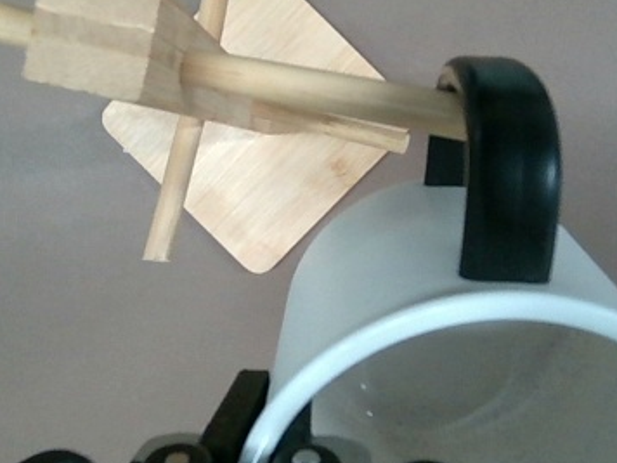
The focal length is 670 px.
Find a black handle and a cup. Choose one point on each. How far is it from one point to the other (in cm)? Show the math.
Black handle: at (508, 160), depth ≈ 10.8 cm
Cup: at (520, 373), depth ≈ 19.1 cm
Offset in the image plane ≈ 6.5 cm
Depth offset = 19.1 − 10.8 = 8.3 cm
Straight-line distance = √(offset in the image plane² + depth offset²) = √(6.5² + 8.3²) = 10.5 cm
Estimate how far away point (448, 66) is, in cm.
13.4
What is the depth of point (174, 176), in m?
0.251
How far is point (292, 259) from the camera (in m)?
0.477
